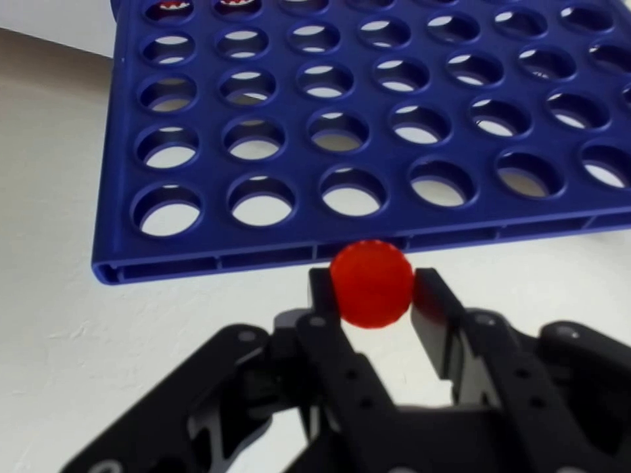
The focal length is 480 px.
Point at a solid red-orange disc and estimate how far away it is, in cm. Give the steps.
Pixel: (372, 274)
Edges: (364, 240), (383, 326)
Span in the image = √((383 - 364)² + (326 - 240)²) = 88 px
Actual span ≈ 2.9 cm
Distance from the camera = focal length · actual span / span in the image = 480 · 2.9 / 88 = 15.8 cm
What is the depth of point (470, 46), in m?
0.227
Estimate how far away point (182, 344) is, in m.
0.330
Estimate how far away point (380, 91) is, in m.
0.209
